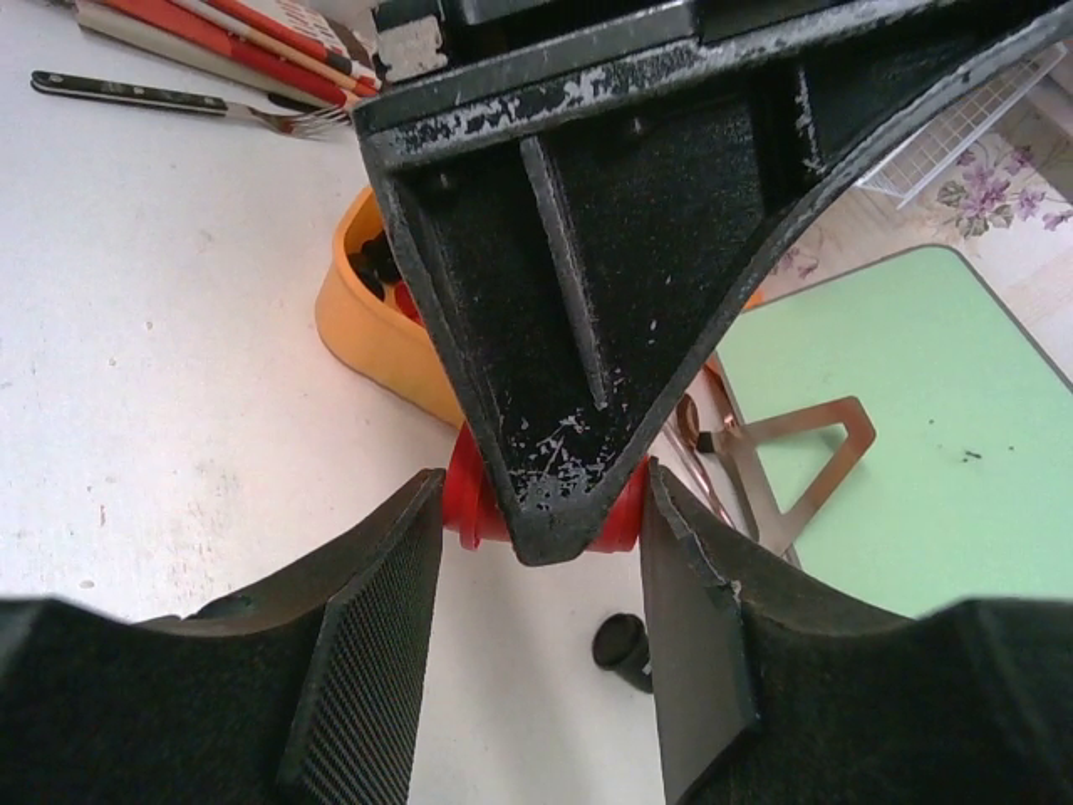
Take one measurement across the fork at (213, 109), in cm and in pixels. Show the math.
Actual size ~ 22.4 cm
Opposite edges: (35, 87), (342, 125)
Size in the image = sqrt((342 - 35)**2 + (125 - 87)**2) = 309 px
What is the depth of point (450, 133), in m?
0.087
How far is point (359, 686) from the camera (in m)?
0.083
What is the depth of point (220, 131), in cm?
47.1
